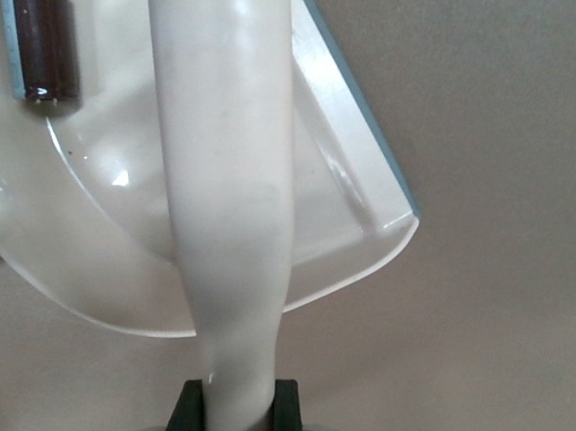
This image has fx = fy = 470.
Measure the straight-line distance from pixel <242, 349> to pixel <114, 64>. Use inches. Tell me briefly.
The vector from pixel <242, 349> to pixel <114, 64> has a length of 6.7 inches.

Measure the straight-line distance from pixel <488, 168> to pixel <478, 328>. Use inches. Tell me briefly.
The vector from pixel <488, 168> to pixel <478, 328> has a length of 3.3 inches.

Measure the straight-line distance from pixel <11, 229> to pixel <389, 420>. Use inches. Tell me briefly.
The vector from pixel <11, 229> to pixel <389, 420> has a length of 8.9 inches.

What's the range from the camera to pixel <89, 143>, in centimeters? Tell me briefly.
Pixel <89, 143> lies at roughly 24.8 centimeters from the camera.

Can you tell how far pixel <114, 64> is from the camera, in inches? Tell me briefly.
The range from the camera to pixel <114, 64> is 9.3 inches.

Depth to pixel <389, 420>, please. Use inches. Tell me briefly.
The distance from the camera to pixel <389, 420> is 10.4 inches.

